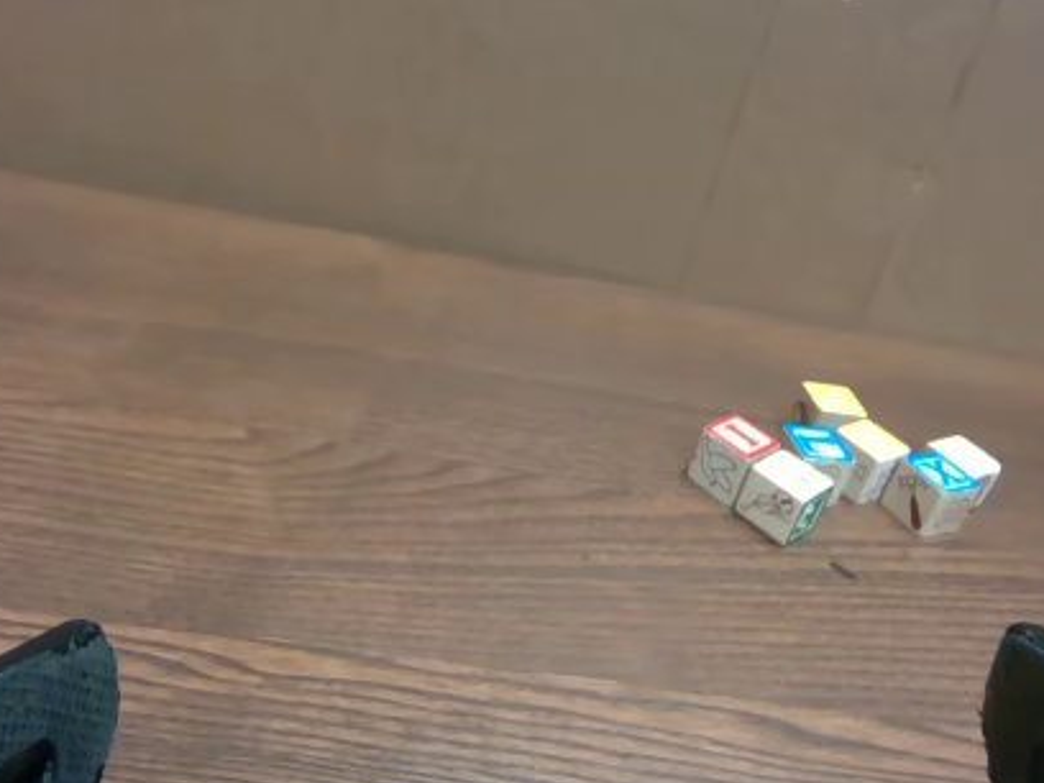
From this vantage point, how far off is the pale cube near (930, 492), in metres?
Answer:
0.419m
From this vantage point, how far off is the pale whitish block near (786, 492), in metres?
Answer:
0.386m
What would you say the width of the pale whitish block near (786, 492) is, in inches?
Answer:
1.5in
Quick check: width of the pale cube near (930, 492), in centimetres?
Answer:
4.2cm
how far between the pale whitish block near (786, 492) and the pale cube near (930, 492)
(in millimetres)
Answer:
89mm
